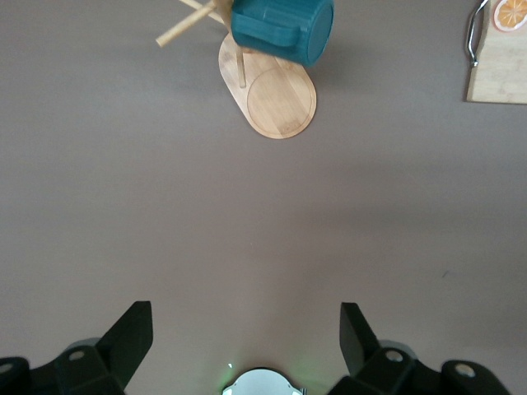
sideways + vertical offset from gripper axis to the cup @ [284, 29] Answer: 0.029 metres right, 0.227 metres up.
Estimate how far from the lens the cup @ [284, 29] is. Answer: Approximately 0.332 metres.
